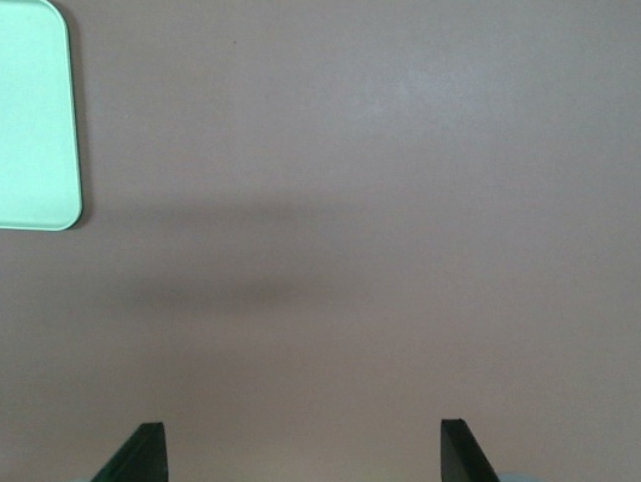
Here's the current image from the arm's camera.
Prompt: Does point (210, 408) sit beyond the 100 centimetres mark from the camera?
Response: No.

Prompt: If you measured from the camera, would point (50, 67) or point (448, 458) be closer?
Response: Point (448, 458).

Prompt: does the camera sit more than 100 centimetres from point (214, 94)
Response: No.

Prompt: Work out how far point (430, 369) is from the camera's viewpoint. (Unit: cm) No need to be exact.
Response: 62 centimetres.

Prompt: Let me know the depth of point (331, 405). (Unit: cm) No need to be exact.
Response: 64 centimetres.

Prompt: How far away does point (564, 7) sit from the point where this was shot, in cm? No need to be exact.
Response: 52 centimetres.

